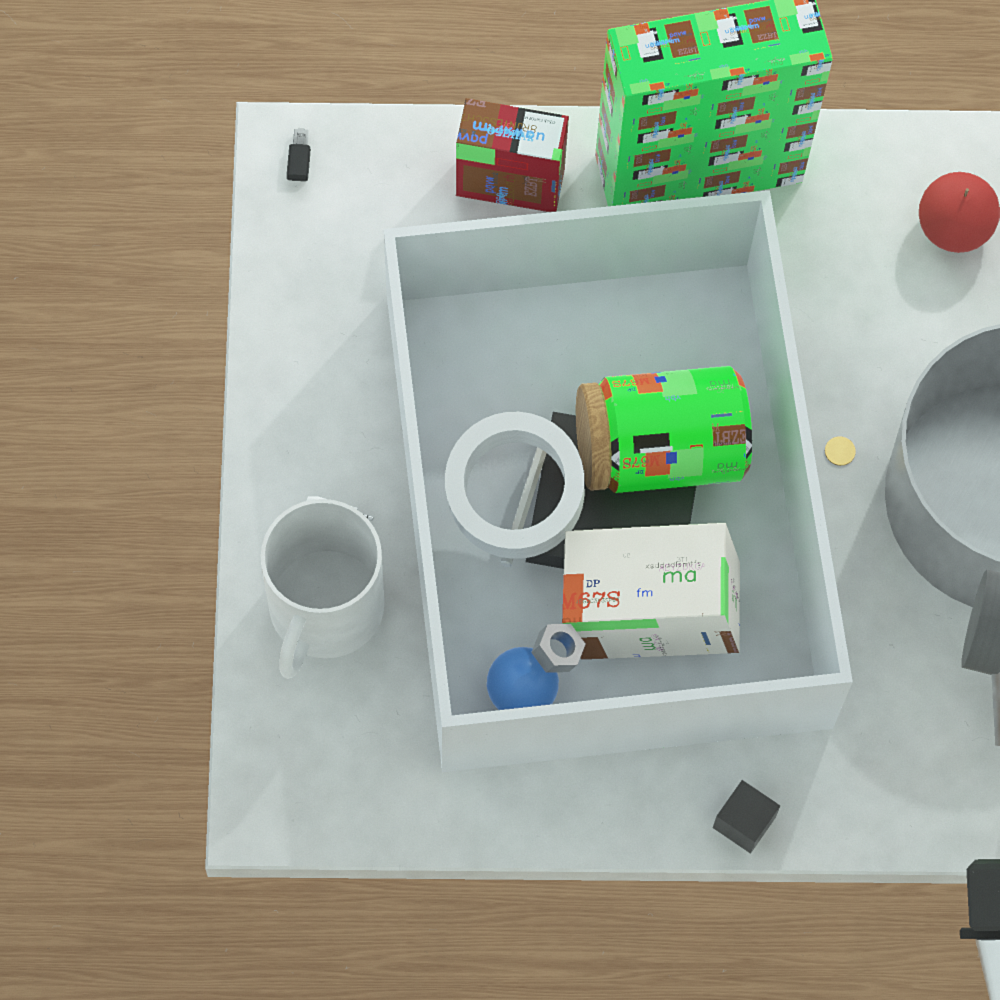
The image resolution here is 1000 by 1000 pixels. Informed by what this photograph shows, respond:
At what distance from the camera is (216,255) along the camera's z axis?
3.392 meters

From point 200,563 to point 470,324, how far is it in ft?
3.066

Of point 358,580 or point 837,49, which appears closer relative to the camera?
point 358,580

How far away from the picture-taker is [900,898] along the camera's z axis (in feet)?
10.305

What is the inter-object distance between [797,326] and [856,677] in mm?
297

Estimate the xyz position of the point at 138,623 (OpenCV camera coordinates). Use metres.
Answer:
(-0.390, 0.133, 3.235)

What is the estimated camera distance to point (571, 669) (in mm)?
2221

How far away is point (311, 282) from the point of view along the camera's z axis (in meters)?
2.416

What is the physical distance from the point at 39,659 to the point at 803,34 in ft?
4.279

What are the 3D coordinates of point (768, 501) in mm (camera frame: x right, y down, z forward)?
(211, 1, 2352)

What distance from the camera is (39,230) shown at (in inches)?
133.85

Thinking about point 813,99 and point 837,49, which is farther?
point 837,49

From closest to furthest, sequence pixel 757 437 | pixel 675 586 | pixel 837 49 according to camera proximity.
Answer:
pixel 675 586, pixel 757 437, pixel 837 49

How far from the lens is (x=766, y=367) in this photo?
2.379m

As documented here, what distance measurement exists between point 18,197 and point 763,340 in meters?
1.301

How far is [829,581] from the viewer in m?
2.205

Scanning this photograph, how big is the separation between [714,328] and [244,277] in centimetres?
38.0

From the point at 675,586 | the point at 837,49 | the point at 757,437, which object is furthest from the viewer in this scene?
the point at 837,49

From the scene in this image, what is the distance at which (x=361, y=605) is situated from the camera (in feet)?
7.288

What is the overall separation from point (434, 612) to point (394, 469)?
0.202 metres

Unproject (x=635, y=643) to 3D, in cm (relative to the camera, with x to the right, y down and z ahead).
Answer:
(10.2, 10.8, 225.4)

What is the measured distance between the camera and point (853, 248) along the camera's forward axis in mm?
2434
